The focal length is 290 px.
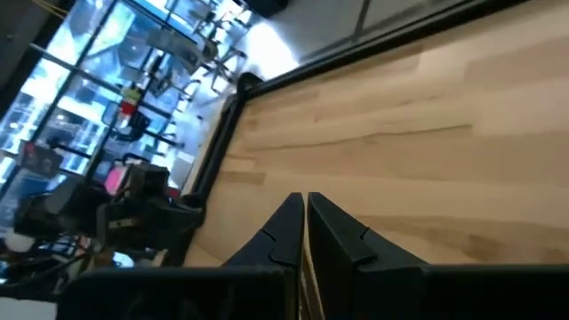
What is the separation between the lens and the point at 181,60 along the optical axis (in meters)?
3.559

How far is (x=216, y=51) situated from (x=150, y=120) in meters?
1.219

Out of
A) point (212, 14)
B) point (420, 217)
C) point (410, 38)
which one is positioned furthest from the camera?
point (212, 14)

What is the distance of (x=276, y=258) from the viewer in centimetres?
6.1

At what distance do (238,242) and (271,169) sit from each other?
13.4cm

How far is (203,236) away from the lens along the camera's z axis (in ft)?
1.948

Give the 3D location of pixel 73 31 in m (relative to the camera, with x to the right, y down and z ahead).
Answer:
(-2.418, -1.491, 3.298)

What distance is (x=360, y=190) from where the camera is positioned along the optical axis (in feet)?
1.095

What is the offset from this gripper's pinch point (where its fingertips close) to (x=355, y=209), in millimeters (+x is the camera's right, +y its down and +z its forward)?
(72, 37, 220)

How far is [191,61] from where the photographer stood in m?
3.575

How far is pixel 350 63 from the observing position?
44.6 centimetres

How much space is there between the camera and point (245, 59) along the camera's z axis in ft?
11.768

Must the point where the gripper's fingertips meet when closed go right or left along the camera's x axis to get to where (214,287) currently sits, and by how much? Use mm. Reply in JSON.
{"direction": "left", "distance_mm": 18}

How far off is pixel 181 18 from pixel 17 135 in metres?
2.300

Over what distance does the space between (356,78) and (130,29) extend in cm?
400.8

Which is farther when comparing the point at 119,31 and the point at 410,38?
the point at 119,31

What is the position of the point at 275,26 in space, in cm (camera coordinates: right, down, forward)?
(-8.8, -154.2, 330.2)

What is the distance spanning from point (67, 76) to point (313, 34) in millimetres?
2875

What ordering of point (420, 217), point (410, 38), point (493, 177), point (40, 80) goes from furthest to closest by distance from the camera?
point (40, 80), point (410, 38), point (420, 217), point (493, 177)

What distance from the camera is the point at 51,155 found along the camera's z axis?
3.007 metres

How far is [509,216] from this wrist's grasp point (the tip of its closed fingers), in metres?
0.194

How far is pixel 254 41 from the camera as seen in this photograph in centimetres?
362.4

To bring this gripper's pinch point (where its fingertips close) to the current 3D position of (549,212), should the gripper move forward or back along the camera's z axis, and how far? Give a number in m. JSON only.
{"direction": "forward", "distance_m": 0.090}

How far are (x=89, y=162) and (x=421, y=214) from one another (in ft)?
13.094

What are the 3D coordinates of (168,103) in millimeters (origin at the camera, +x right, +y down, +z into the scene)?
(-1492, -746, 3761)

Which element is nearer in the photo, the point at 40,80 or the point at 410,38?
the point at 410,38
